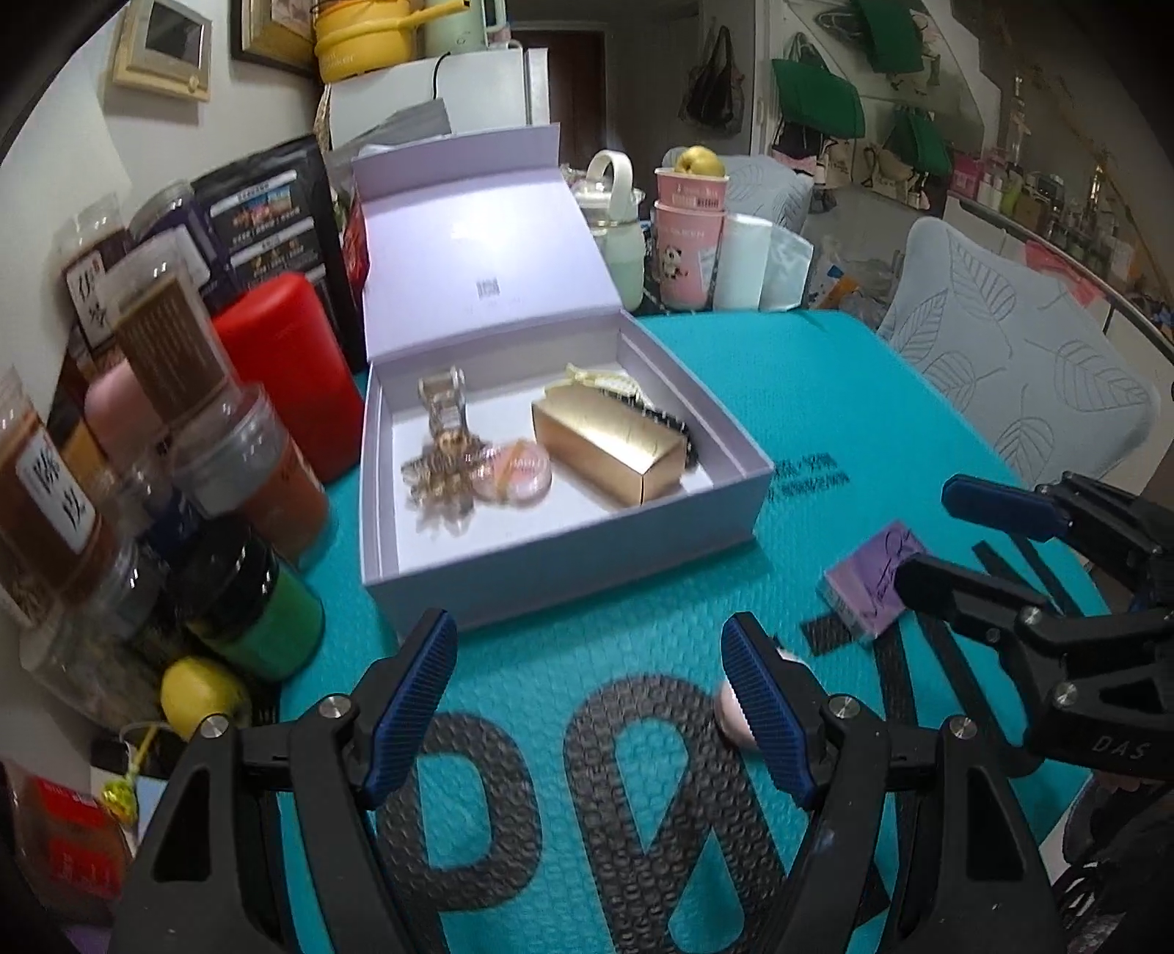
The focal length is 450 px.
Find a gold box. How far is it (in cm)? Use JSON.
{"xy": [629, 455], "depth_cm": 26.6}
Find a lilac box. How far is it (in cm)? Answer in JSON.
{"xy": [491, 279], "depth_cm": 35.7}
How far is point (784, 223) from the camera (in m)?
0.548
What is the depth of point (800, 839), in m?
0.146
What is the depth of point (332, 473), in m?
0.311
